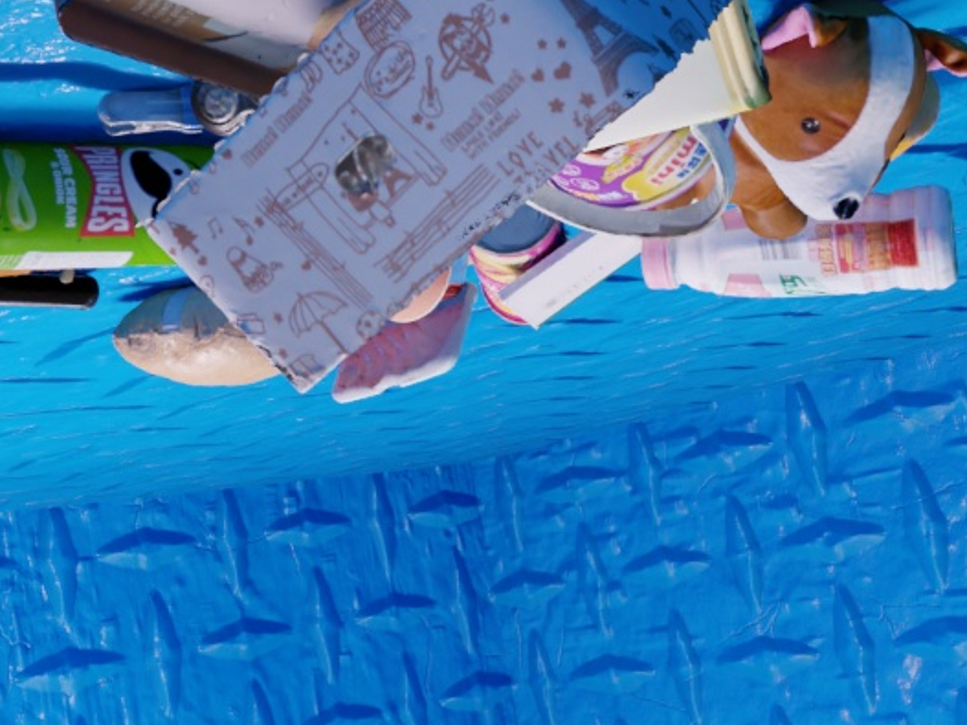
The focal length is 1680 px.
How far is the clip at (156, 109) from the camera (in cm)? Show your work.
Edge pixels: (99, 120), (194, 107)
Physical size across the line of sight ≈ 4.8 cm
Size in the image = √((194 − 99)² + (120 − 107)²) = 96 px
Distance from the camera = focal length × physical size / size in the image = 1680 × 4.8 / 96 = 84.0 cm
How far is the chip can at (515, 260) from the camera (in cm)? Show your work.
Edge pixels: (533, 206), (498, 315)
Physical size across the line of sight ≈ 8.0 cm
Size in the image = √((533 − 498)² + (315 − 206)²) = 114 px
Distance from the camera = focal length × physical size / size in the image = 1680 × 8.0 / 114 = 117.9 cm
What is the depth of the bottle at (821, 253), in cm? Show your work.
Edge pixels: (640, 255), (953, 235)
Physical size across the line of sight ≈ 20.6 cm
Size in the image = √((953 − 640)² + (255 − 235)²) = 314 px
Distance from the camera = focal length × physical size / size in the image = 1680 × 20.6 / 314 = 110.2 cm
